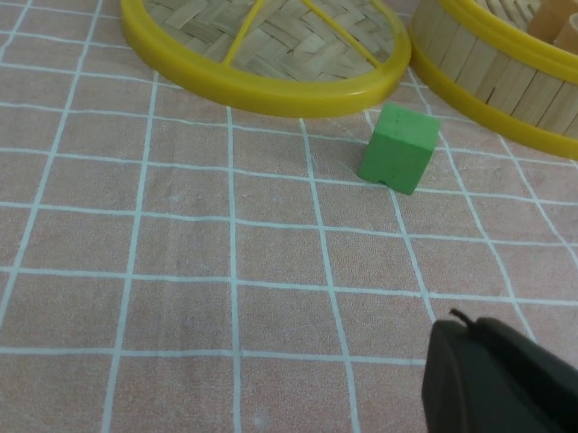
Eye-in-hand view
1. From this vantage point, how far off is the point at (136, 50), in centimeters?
36.6cm
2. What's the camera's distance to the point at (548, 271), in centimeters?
30.6cm
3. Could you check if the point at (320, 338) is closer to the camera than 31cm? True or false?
true
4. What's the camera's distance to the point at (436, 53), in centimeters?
41.2cm
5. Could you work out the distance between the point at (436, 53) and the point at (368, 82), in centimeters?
7.2cm
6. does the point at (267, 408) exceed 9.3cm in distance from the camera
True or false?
true
